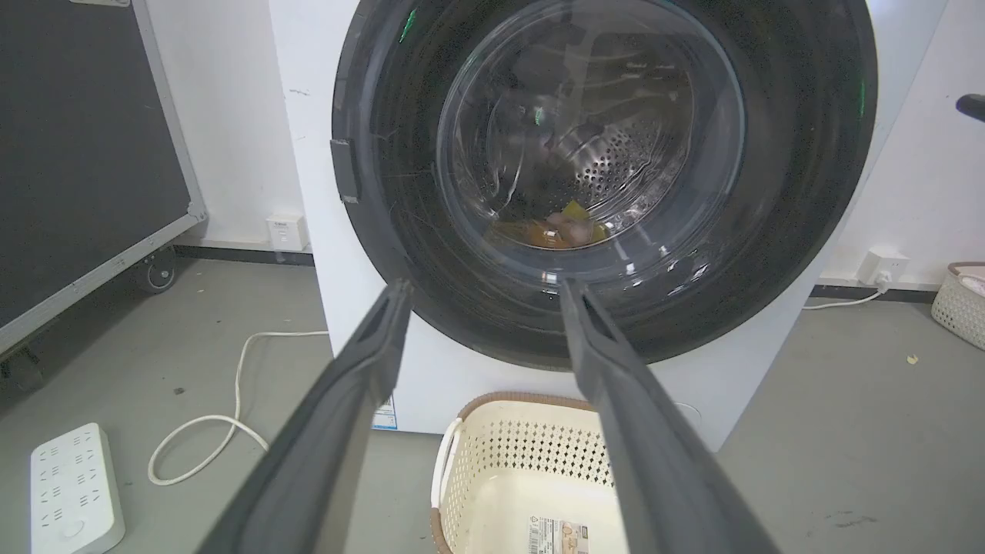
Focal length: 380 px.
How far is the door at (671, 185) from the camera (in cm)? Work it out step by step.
Real size ≈ 49.1 cm
Edges: (338, 185), (856, 185)
Apparent size = 856 - 338 = 518 px
Depth = focal length × real size / apparent size = 380 × 49.1 / 518 = 36.0 cm
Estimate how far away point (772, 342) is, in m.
0.487
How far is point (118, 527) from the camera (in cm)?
48.7
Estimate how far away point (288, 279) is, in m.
1.070
